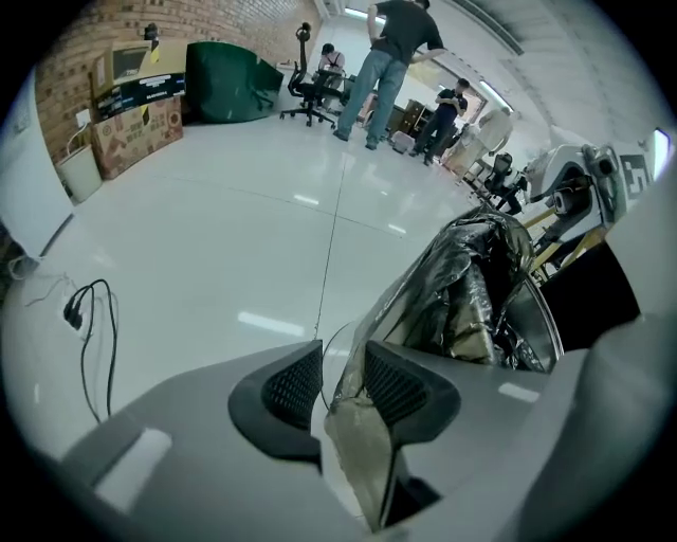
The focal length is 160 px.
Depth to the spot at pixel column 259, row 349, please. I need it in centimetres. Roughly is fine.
Approximately 26 centimetres
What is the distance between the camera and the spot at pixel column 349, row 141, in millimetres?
Approximately 1434 millimetres
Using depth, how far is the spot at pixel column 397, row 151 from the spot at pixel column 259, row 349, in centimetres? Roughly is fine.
Approximately 272 centimetres
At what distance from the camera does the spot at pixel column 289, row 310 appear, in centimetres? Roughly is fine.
Approximately 32 centimetres
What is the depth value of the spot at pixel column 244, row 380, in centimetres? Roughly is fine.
Approximately 6 centimetres
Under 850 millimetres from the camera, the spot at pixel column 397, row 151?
No
